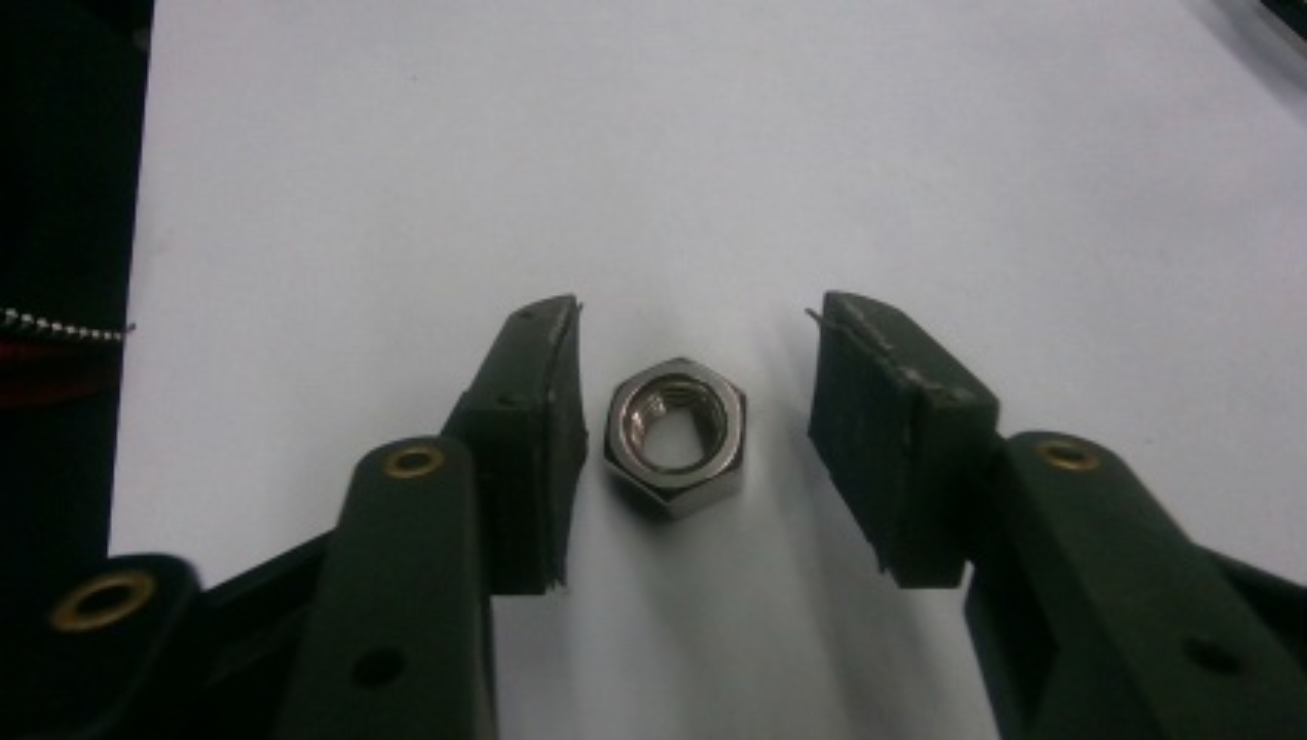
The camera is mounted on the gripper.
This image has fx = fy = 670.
> Quick check: width of the small silver hexagonal steel nut located at (x=679, y=383)?
0.8 in
> In this picture, how far from the camera is the small silver hexagonal steel nut located at (x=679, y=383)?
4.1 in
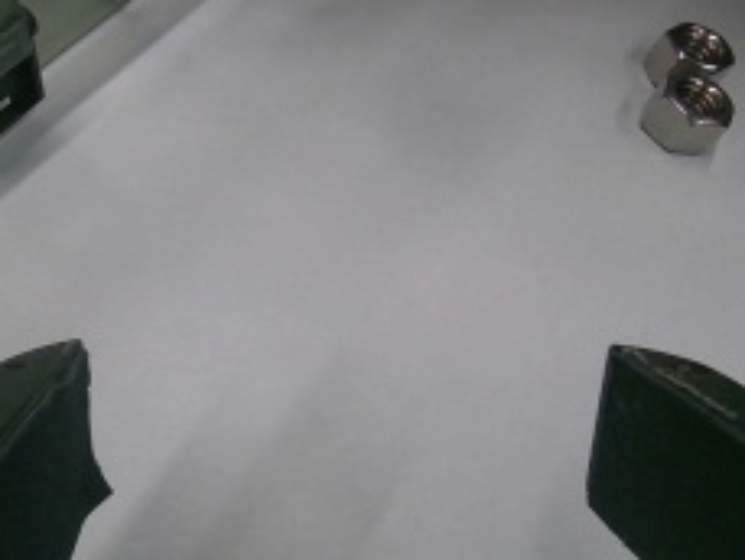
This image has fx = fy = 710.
> Quick check: width of the steel hex nut located at (x=688, y=109)?
0.9 in
> In this picture, how far from the camera is the steel hex nut located at (x=688, y=109)?
7.9 in
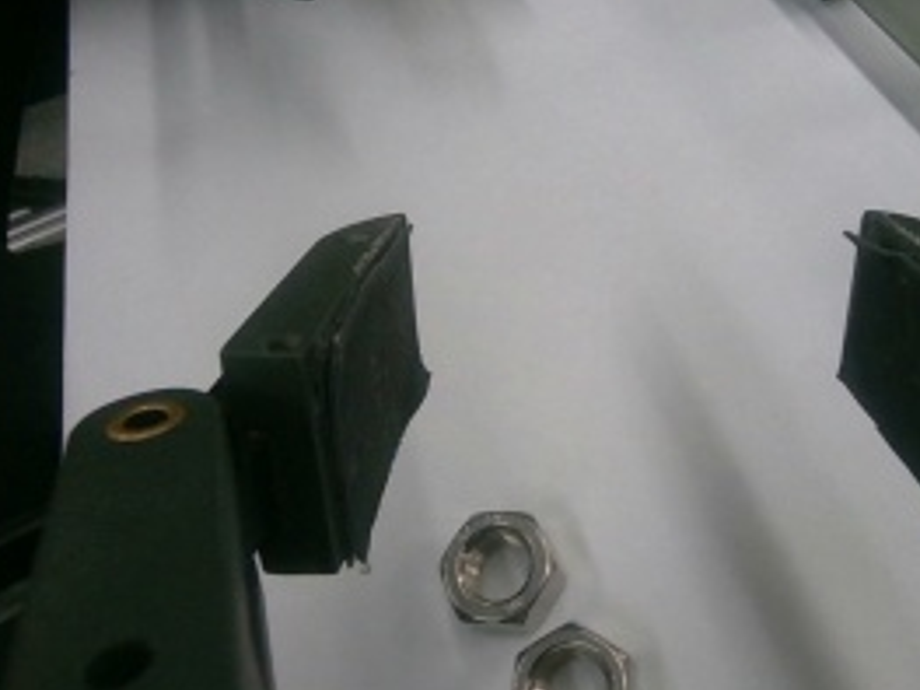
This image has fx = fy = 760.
> In this picture, how far from the camera is the small silver hexagonal steel nut located at (x=494, y=530)?
5.9 in
